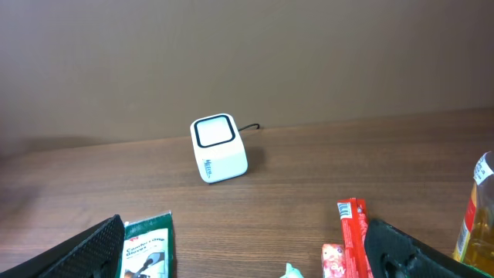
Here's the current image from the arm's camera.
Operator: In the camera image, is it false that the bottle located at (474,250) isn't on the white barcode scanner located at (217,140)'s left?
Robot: No.
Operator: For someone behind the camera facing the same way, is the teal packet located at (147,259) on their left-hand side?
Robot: Yes.
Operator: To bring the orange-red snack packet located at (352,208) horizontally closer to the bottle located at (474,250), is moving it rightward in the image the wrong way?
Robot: No.
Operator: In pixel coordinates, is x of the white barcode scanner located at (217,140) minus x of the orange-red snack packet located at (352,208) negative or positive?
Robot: Negative.
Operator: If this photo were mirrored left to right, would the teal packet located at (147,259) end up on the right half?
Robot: Yes.
